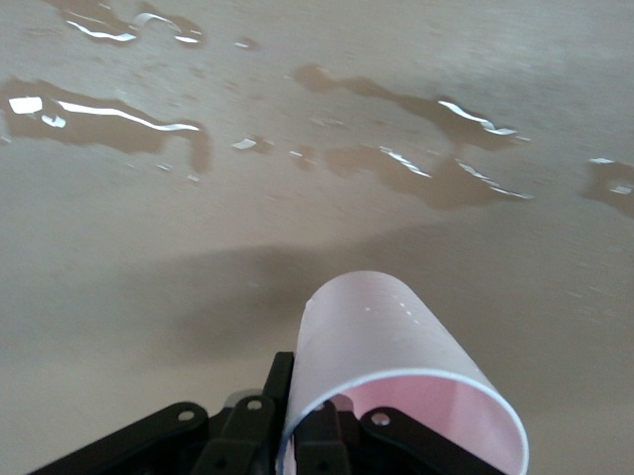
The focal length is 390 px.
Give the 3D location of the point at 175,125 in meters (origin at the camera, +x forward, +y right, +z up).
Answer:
(0.224, -0.081, 0.064)

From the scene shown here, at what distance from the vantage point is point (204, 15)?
20.7 cm

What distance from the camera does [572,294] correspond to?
27.6cm

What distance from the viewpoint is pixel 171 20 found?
0.207m

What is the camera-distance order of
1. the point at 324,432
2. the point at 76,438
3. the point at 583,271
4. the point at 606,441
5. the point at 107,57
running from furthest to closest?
the point at 606,441, the point at 76,438, the point at 583,271, the point at 107,57, the point at 324,432

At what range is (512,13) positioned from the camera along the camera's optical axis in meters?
0.215

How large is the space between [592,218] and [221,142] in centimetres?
24.6

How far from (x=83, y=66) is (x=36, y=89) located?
0.095 feet

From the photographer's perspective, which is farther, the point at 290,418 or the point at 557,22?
the point at 557,22

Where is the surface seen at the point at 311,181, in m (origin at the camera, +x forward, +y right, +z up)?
(0.239, -0.003, 0.034)

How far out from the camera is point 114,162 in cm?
22.9

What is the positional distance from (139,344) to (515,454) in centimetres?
23.8

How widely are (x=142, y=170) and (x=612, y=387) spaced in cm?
38.4

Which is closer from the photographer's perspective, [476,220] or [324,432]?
[324,432]

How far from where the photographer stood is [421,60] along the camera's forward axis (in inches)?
8.67

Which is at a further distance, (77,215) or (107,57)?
(77,215)

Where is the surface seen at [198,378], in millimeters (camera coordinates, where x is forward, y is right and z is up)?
(281, -86, -103)

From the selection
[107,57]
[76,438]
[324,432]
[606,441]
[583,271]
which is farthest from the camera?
[606,441]

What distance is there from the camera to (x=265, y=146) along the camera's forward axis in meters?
0.231

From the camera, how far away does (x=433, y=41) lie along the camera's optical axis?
21.7 cm

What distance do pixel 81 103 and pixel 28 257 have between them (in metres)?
0.104

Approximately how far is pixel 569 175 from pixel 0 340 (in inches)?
15.41

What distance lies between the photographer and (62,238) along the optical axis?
9.51 inches
